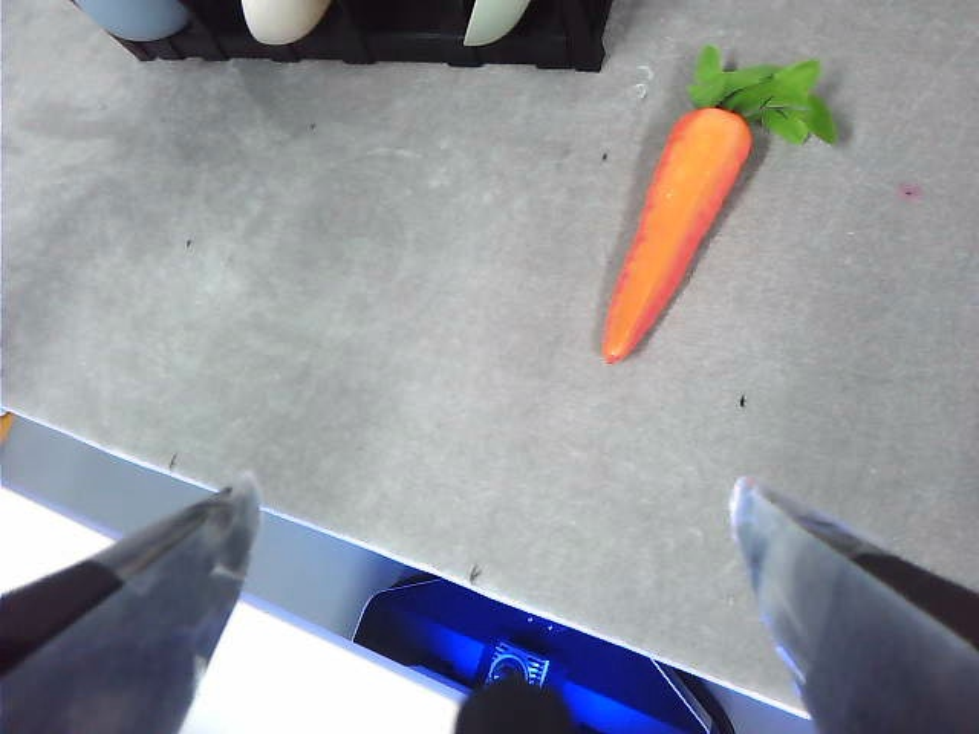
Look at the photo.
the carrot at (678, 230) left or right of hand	right
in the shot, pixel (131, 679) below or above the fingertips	below
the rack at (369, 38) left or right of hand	left
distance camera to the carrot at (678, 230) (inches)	13.8
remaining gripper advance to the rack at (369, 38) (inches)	15.7
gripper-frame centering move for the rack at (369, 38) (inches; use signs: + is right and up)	[-3.5, 4.3]
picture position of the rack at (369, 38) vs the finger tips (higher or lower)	higher
